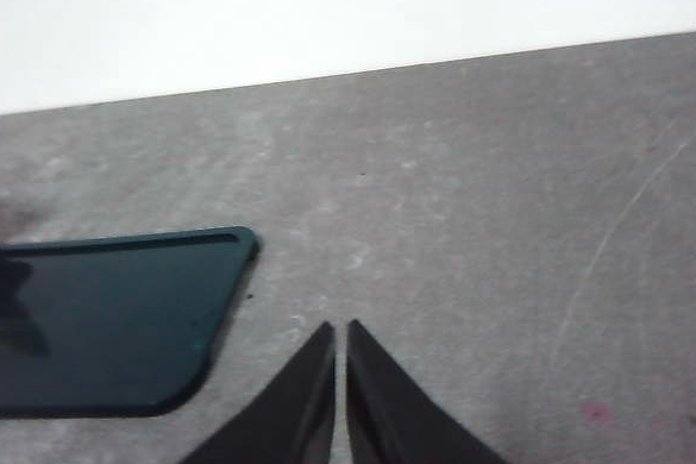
How far to go forward till I'm level with the flat dark tray seen at [89, 318]? In mm, please.
roughly 195 mm
Is the flat dark tray seen at [89, 318] rightward of where the gripper currently is?
no
